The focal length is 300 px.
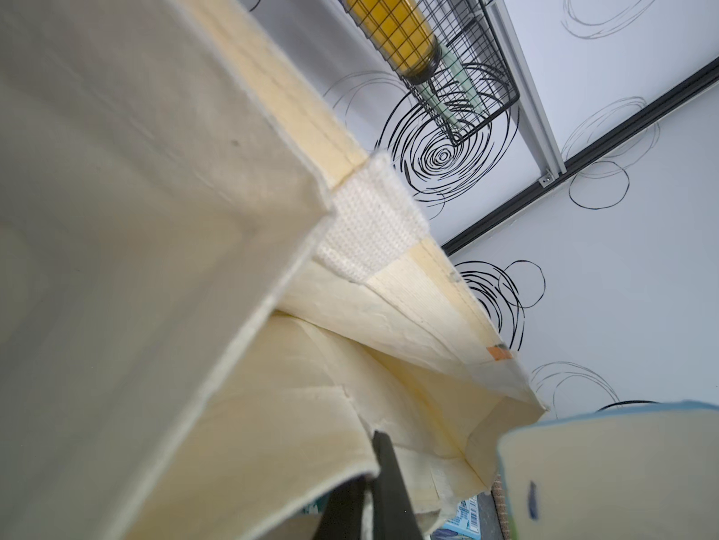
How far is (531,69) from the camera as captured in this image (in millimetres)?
522

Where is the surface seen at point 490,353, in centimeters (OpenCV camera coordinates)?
(7.8, 4.7, 17.7)

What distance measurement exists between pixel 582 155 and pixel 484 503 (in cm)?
77.4

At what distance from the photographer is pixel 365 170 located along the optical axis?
7.6 centimetres

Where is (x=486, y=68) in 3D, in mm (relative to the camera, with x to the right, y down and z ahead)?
(215, -317, 504)

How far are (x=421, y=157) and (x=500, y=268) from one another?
1.309ft

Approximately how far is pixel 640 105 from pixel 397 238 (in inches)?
35.41

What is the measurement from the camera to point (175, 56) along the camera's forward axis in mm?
58

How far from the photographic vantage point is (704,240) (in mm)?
580

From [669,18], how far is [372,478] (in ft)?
2.713

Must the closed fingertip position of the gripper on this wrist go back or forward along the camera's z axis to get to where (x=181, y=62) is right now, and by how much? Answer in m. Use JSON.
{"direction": "back", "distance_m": 0.036}

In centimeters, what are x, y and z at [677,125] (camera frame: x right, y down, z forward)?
(70.3, -29.8, 64.6)

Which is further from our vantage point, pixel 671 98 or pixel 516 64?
pixel 671 98

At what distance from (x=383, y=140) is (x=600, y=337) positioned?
626 mm

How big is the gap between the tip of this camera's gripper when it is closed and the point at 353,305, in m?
0.055

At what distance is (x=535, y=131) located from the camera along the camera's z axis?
2.010ft

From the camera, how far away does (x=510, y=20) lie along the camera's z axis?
427mm

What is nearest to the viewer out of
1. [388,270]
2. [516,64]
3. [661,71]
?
[388,270]

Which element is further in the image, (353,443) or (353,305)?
(353,305)

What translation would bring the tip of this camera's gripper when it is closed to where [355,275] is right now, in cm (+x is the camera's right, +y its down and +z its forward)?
(-0.4, -5.0, 1.7)

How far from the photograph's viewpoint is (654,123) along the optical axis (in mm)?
676

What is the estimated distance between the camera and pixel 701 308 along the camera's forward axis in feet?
1.852

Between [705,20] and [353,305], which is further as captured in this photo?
[705,20]

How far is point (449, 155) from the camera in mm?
653

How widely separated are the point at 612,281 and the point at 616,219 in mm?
136

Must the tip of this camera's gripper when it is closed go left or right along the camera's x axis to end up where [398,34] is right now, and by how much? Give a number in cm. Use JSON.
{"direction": "right", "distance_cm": 3.1}

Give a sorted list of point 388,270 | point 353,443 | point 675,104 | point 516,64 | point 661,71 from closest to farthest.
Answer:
point 353,443
point 388,270
point 516,64
point 661,71
point 675,104
